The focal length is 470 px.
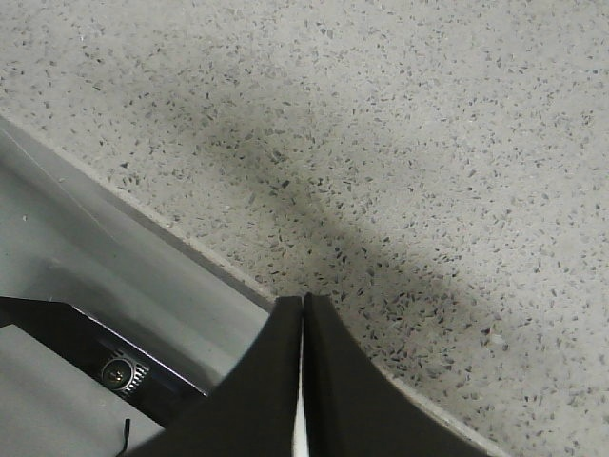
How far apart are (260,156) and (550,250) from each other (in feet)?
0.417

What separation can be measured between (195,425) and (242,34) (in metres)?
0.189

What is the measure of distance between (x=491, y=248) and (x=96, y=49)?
18.4cm

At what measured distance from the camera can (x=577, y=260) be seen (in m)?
0.197

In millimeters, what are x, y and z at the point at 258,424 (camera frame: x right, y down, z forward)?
(-6, 28, 63)

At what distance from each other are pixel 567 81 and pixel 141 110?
197 mm

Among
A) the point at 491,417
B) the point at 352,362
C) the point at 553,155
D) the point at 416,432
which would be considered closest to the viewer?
the point at 416,432

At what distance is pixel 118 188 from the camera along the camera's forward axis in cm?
17.9

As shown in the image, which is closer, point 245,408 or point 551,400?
point 245,408

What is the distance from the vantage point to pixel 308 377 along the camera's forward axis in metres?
0.095

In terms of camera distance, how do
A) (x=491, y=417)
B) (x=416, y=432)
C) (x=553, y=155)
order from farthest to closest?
(x=553, y=155) > (x=491, y=417) > (x=416, y=432)

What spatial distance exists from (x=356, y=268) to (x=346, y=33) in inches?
4.51

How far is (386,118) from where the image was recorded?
0.210 m

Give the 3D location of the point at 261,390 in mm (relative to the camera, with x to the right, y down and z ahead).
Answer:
(-6, 27, 73)

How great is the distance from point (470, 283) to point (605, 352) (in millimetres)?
58

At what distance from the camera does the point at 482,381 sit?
0.573ft

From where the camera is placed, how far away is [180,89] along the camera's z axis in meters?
0.199

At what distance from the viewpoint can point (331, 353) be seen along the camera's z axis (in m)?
0.085

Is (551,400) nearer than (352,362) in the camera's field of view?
No

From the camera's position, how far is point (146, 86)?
7.75 inches

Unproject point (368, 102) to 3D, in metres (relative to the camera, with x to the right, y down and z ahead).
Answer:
(0.030, -0.052, 0.212)

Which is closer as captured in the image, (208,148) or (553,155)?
(208,148)

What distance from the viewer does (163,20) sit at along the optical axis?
210 mm
